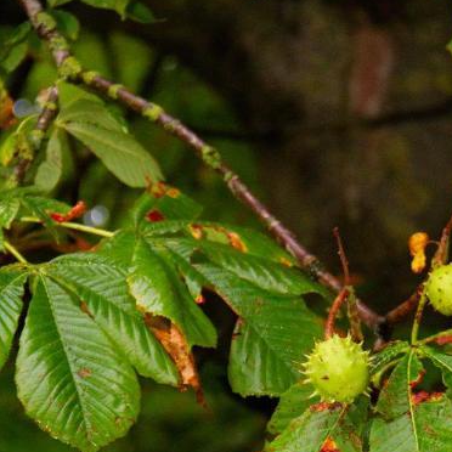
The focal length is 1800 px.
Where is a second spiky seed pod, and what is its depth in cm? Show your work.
Pixel: (337, 368)
Edge pixels: (328, 337), (346, 401)
Apparent span = sqrt((346 - 328)^2 + (401 - 337)^2) = 66 px
Physical span: about 3.7 cm
Depth = focal length * physical span / apparent span = 1800 * 3.7 / 66 = 100.9 cm
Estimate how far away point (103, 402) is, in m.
1.049
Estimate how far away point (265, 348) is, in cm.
111.5
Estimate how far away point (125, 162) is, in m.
1.274
